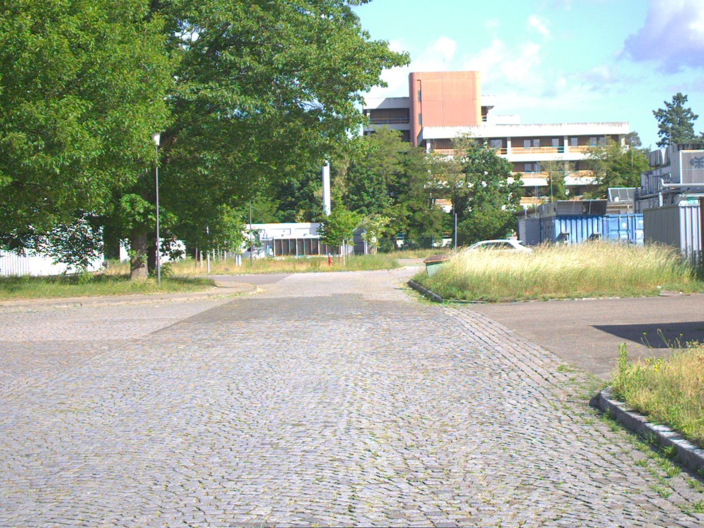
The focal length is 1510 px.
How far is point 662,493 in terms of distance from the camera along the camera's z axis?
9.51m

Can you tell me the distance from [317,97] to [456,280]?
444 inches

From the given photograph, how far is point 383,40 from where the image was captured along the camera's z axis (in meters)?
62.2

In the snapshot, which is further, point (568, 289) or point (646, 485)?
point (568, 289)

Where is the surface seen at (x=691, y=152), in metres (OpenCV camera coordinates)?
(16.04, -5.20, 71.10)

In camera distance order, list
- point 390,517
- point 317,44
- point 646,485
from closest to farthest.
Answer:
point 390,517
point 646,485
point 317,44

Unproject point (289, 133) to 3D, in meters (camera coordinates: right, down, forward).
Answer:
(-2.18, -4.48, 52.37)

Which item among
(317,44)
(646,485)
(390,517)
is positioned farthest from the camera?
(317,44)

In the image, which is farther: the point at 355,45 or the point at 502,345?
the point at 355,45

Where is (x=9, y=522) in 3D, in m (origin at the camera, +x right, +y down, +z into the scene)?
(-1.93, 1.45, 8.54)

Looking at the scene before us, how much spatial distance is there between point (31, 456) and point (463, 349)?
451 inches

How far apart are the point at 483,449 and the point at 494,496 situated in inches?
88.1

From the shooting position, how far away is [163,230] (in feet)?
181

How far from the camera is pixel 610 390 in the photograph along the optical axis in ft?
52.2

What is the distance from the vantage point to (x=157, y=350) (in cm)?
2206

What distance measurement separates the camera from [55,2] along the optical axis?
39.1 meters

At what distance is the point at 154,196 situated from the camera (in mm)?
55062

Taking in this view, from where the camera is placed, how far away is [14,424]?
13.3 meters

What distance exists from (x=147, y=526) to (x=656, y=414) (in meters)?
5.71

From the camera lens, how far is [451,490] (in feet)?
31.2

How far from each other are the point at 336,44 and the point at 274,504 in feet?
161

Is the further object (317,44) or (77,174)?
(317,44)

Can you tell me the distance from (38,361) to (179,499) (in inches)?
464
